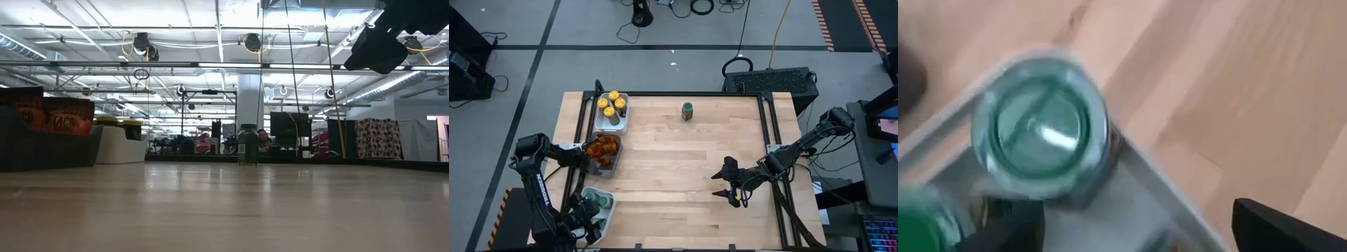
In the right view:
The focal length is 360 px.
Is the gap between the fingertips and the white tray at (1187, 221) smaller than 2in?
No

